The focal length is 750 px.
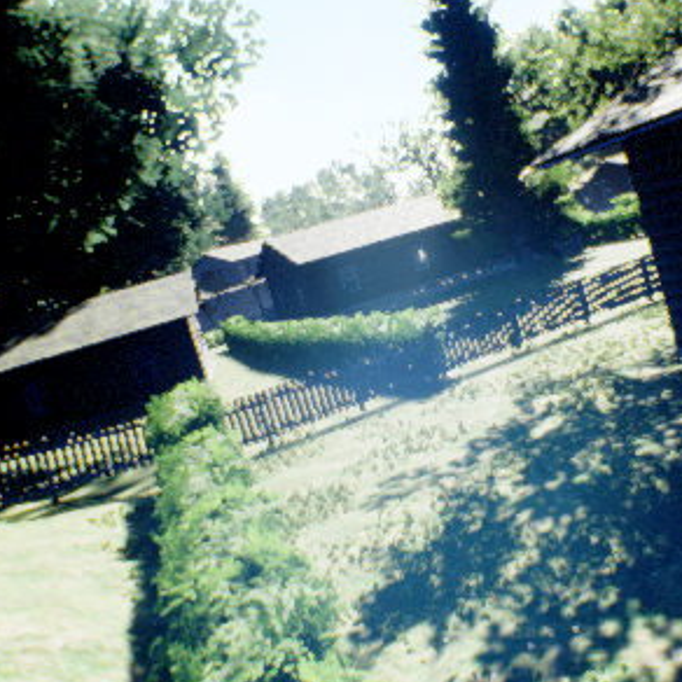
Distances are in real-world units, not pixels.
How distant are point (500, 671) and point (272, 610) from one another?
2739mm

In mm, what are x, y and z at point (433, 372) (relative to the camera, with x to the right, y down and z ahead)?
(2585, 857, 20337)

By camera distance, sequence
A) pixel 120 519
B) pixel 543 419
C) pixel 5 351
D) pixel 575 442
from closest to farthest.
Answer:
1. pixel 575 442
2. pixel 543 419
3. pixel 120 519
4. pixel 5 351

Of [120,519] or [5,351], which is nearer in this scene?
[120,519]

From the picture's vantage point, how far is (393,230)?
46953 mm

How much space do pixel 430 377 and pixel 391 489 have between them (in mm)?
8083

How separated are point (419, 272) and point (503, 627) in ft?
135

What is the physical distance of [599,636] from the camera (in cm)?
667

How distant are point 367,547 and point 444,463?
10.4ft

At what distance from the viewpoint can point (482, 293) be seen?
136 ft

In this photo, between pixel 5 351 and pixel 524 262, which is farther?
pixel 524 262

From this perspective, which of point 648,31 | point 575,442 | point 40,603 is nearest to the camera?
point 40,603

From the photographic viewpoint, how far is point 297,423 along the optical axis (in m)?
19.3

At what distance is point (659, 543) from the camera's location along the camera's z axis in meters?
7.79

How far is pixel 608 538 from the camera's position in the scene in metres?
8.41

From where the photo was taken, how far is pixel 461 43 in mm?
43590

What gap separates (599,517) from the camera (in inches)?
348

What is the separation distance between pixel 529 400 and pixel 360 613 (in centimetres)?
796

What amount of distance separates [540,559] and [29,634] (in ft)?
19.4

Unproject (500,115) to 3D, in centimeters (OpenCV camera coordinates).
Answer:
(960, -1337, 4319)

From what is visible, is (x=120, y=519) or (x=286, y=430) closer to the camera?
(x=120, y=519)

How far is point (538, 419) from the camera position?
1390 cm

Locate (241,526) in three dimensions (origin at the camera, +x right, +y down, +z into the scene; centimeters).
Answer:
(-89, 171, 709)
